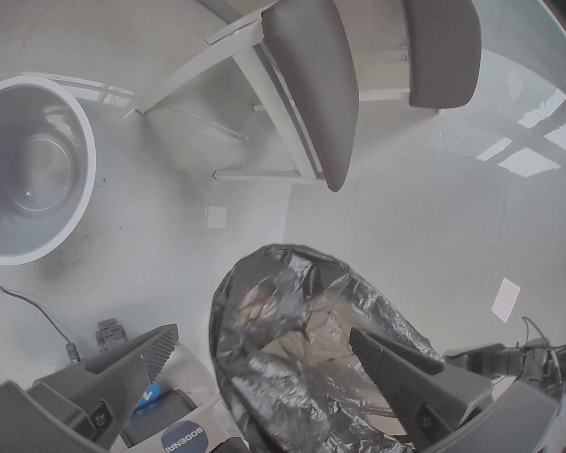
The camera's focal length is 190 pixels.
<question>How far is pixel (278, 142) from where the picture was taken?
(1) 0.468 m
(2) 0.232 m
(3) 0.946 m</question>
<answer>3</answer>
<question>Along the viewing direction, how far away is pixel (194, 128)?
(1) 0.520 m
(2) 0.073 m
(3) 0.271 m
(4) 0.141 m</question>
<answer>1</answer>
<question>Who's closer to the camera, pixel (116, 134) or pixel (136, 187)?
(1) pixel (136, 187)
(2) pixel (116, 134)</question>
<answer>2</answer>
